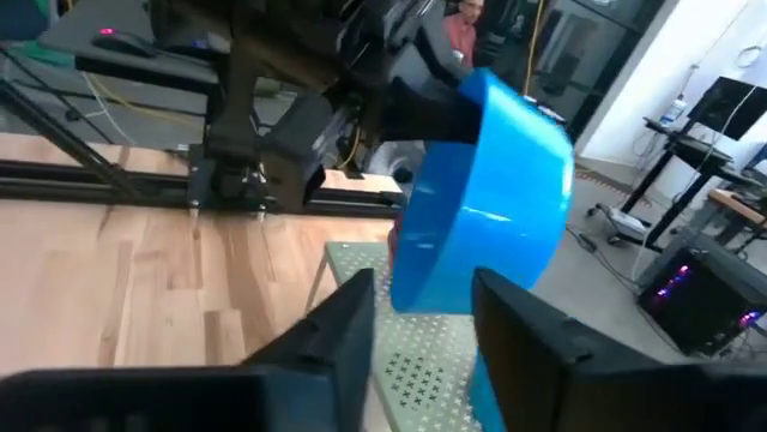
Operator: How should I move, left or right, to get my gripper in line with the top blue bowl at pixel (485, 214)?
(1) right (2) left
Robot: 1
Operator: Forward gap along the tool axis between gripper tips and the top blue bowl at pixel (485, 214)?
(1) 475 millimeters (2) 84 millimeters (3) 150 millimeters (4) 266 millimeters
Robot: 2
